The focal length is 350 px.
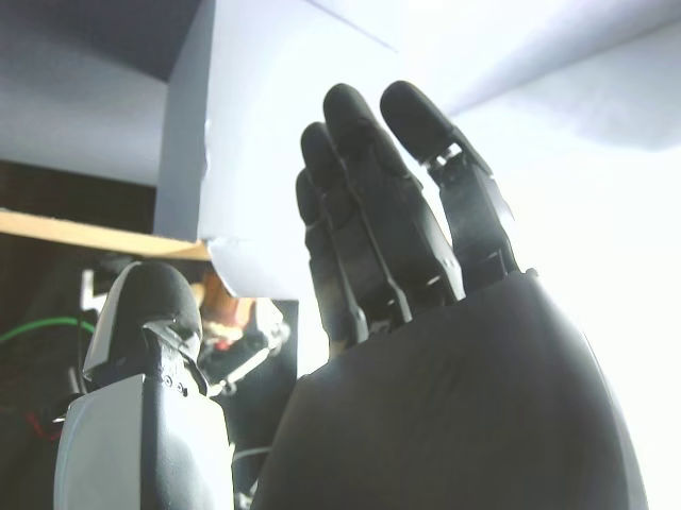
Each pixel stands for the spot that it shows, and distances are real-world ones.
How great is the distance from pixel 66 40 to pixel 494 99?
0.379 m

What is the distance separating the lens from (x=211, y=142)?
19.4cm

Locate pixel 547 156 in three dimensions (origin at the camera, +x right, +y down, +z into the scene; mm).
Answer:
(150, -94, 286)

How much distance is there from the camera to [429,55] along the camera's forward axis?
285mm

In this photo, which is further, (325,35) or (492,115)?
(492,115)

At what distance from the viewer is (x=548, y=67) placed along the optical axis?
0.939 ft

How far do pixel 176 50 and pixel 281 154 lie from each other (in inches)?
6.83

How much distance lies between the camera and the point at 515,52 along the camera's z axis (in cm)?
27.2

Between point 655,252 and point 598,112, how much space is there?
4.38 inches

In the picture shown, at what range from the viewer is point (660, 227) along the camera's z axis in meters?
0.222

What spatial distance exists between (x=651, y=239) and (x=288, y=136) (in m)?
0.244

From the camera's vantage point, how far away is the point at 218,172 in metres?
0.196

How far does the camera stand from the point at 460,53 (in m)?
0.280

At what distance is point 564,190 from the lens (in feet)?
0.899

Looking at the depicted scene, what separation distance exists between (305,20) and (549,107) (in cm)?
20.3

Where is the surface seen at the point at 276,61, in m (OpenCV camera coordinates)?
(-0.055, -0.132, 0.219)

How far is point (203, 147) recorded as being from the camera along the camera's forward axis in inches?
7.59

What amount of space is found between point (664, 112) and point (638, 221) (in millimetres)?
71

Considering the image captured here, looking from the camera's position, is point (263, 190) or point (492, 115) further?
point (492, 115)

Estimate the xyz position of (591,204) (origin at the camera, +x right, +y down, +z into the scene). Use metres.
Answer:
(0.167, -0.049, 0.258)

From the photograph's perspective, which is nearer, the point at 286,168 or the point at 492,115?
the point at 286,168
